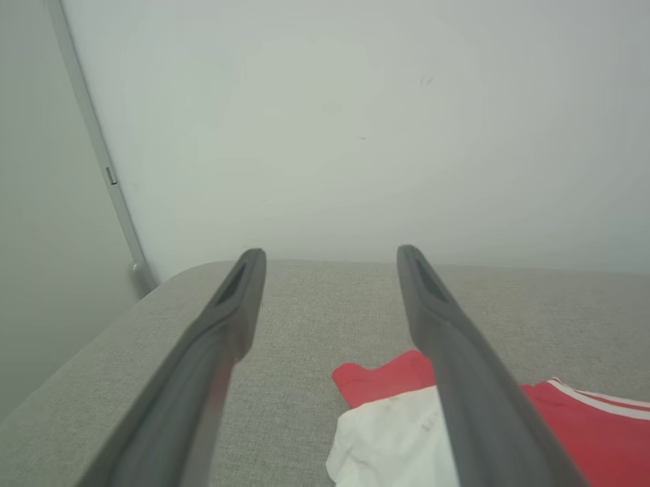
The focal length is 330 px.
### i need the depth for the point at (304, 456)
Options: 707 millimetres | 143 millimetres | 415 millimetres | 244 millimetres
244 millimetres

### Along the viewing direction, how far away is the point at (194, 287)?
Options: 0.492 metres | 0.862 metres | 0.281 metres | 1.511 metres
0.492 metres

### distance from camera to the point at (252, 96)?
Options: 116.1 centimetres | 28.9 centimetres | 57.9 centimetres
57.9 centimetres

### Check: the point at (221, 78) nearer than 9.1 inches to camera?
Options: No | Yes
No

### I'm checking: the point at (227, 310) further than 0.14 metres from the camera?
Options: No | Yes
No

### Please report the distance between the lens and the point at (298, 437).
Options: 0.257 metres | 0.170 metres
0.257 metres

